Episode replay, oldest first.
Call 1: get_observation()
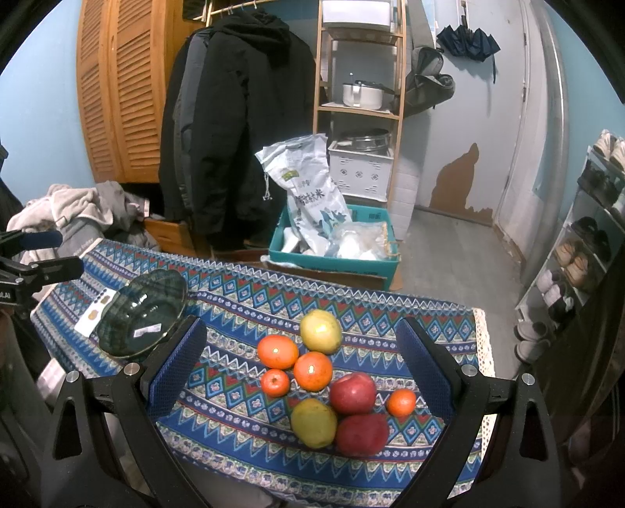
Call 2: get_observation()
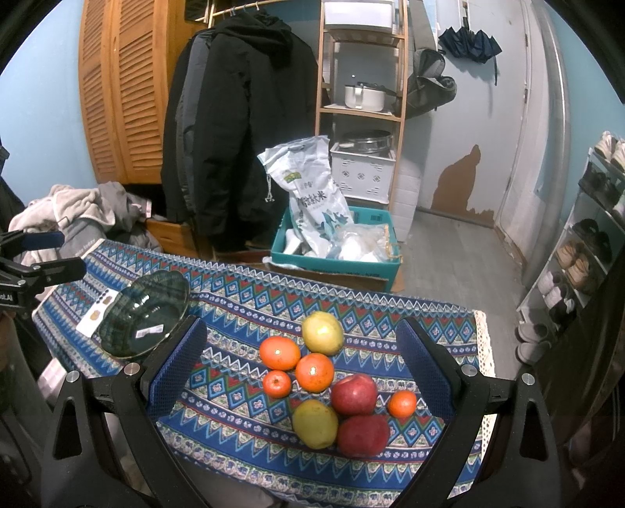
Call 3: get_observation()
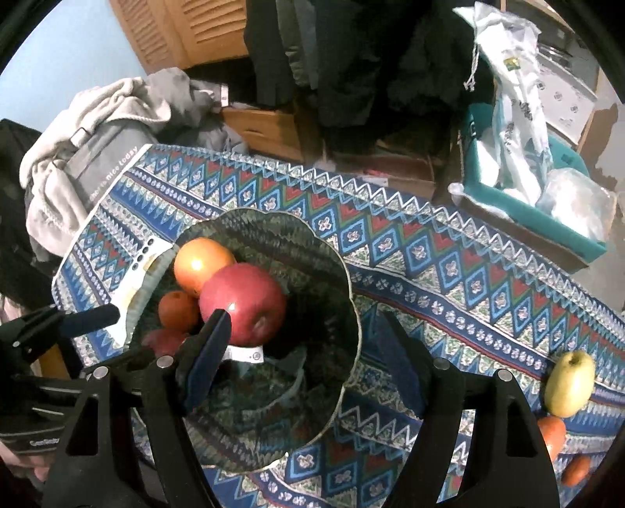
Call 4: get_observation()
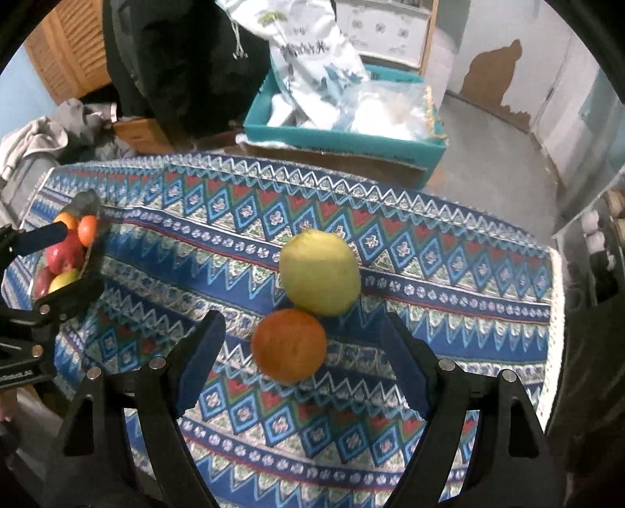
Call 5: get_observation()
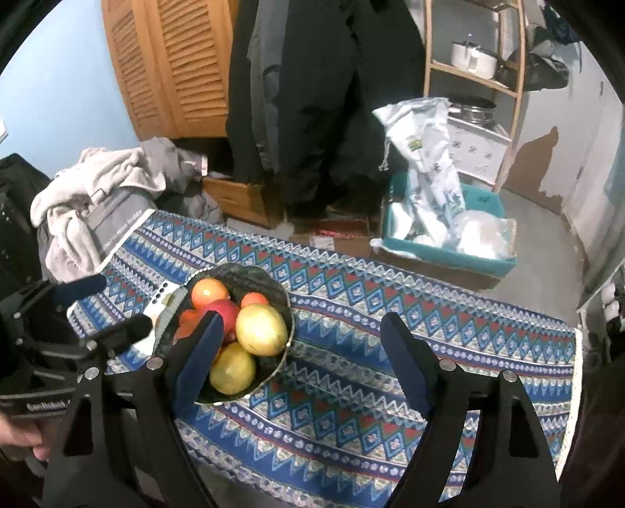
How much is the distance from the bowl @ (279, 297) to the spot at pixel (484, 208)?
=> That's roughly 64.9 centimetres.
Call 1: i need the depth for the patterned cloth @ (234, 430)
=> Somewhere near 27.6 centimetres.
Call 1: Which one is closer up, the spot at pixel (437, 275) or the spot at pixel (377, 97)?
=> Pretty sure it's the spot at pixel (377, 97).
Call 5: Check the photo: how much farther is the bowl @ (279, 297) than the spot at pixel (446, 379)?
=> The bowl @ (279, 297) is farther by 30.3 centimetres.
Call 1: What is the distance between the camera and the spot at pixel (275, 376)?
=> I'd estimate 32.6 centimetres.
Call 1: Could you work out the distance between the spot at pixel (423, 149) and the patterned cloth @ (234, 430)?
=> 119.8 centimetres
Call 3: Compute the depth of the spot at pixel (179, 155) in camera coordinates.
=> Approximately 36.4 centimetres.
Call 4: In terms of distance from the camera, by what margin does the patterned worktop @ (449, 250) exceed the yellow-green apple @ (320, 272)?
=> 4.9 centimetres.
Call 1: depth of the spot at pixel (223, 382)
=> Approximately 34.2 centimetres.
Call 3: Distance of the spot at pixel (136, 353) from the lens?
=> Depth: 11.2 centimetres.
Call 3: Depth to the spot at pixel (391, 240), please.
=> 22.4 centimetres or so.
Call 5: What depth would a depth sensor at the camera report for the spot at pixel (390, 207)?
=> About 53.8 centimetres from the camera.
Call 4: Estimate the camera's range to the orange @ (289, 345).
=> Around 17.5 centimetres.
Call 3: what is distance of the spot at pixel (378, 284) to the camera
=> Estimated at 20.5 centimetres.
